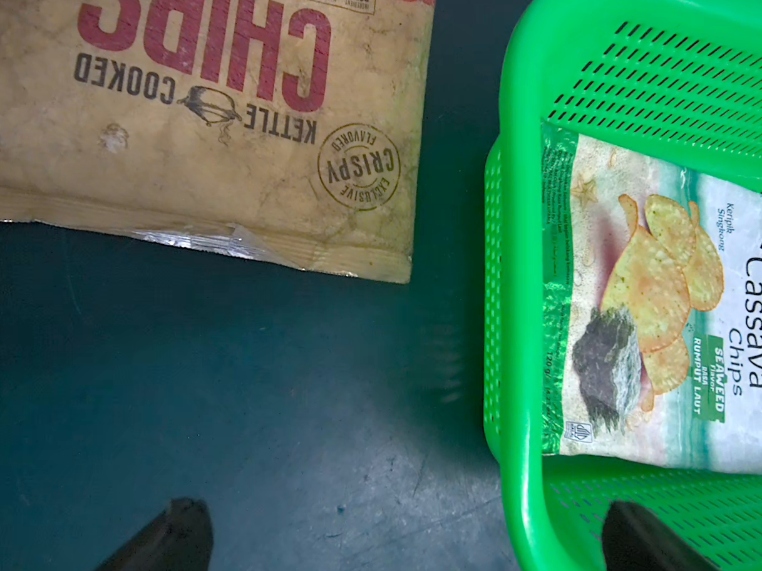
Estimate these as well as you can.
- Horizontally in the image, which side of the green-white Chuba bag located at (724, 327) is the gripper on?
- left
- With the green basket located at (522, 87) as the reference, is the green-white Chuba bag located at (724, 327) to its left or right in the image?
- right
- What is the depth of the green basket located at (522, 87) relative to the green-white Chuba bag located at (724, 327), as seen from the camera: closer or farther?
- closer
- The green-white Chuba bag located at (724, 327) remains still. In the picture, must the green basket located at (522, 87) travel down or up to get to it?
- down
